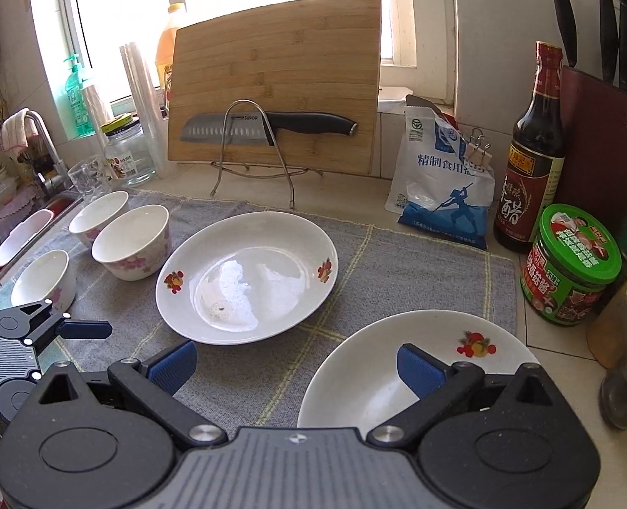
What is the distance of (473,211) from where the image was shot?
0.315 m

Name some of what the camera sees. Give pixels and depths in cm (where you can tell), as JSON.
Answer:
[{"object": "sink", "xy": [13, 236]}, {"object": "salt bag", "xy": [442, 186], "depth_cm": 32.7}, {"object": "wooden cutting board", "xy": [275, 82], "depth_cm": 37.5}, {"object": "knife", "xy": [305, 122], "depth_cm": 35.9}]

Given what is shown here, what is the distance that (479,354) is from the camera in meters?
0.205

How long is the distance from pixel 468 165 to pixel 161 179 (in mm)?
550

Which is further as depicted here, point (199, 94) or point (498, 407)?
point (199, 94)

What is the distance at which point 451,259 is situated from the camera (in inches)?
12.44

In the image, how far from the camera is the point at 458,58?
0.310 metres

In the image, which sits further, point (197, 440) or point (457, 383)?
point (457, 383)

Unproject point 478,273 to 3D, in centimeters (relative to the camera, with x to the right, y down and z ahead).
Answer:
(17.5, 1.8, 29.5)

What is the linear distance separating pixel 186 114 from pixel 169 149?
7.3 cm

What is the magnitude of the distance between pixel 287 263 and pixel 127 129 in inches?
18.52

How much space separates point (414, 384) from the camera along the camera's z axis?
10.8 cm

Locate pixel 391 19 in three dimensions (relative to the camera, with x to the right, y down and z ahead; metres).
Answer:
(0.138, -0.402, 0.405)

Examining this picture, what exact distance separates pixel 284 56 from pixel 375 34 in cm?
12.7

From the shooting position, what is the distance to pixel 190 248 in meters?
0.329

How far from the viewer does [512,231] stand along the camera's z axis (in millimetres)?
305

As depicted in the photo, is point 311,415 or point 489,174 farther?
point 489,174

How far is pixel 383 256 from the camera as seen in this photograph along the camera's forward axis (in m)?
0.327
